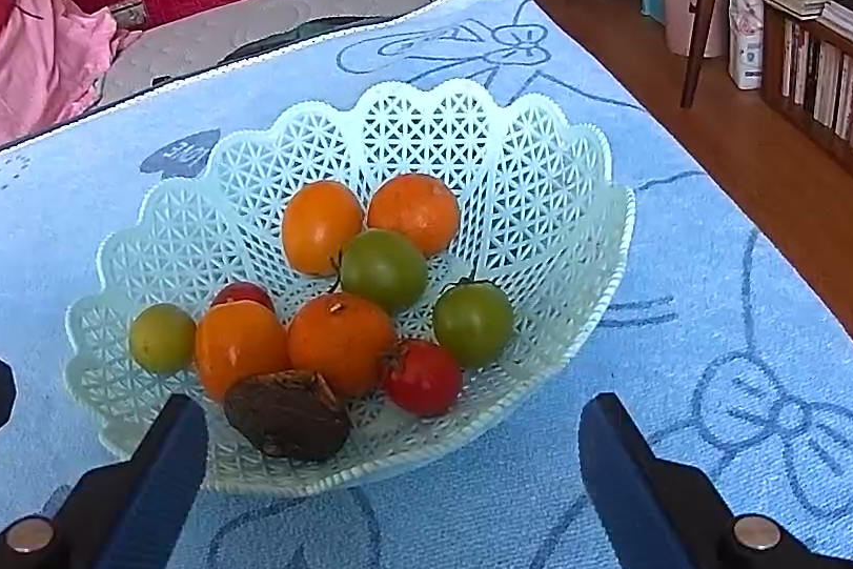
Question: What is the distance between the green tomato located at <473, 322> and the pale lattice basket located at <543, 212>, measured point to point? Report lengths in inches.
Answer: 2.5

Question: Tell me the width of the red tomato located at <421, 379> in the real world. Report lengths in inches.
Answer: 1.0

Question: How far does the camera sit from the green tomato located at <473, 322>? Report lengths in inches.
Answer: 8.7

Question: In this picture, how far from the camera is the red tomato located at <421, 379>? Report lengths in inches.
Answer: 8.2

